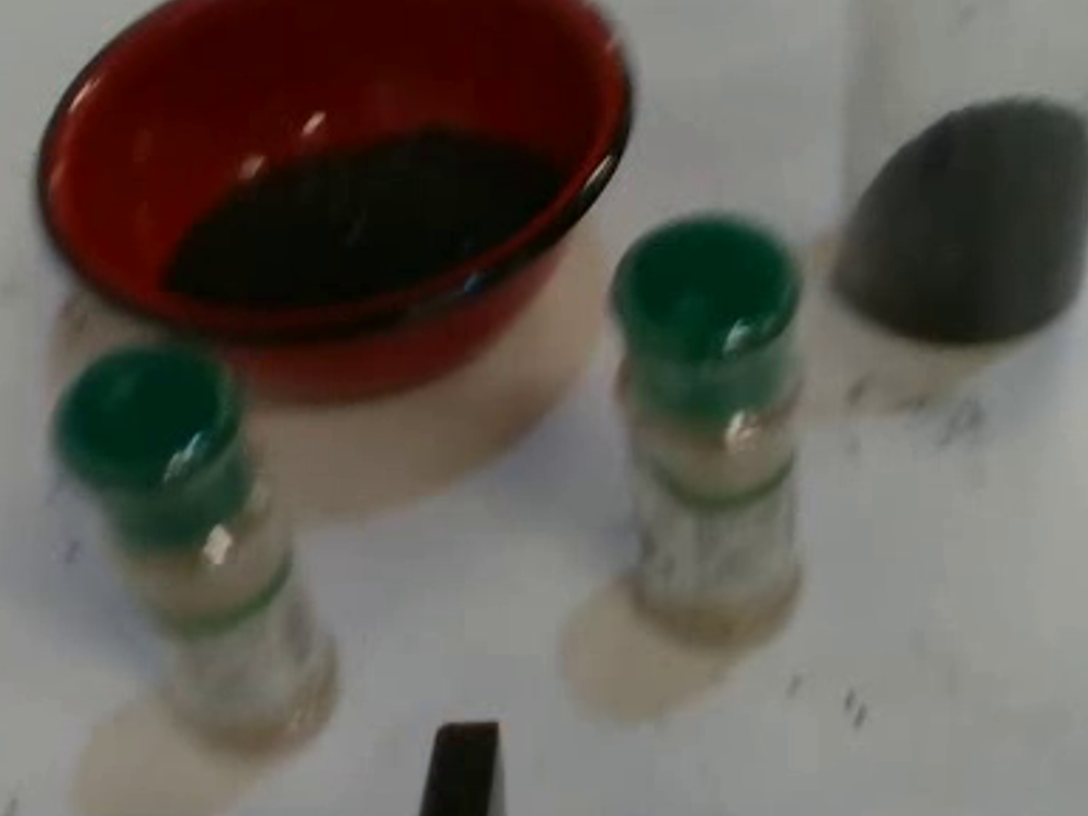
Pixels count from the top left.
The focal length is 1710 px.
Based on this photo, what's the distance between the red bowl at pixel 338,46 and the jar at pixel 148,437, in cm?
22.8 cm.

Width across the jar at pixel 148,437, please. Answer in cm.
3.2 cm.

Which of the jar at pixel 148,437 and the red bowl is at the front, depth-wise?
The jar.

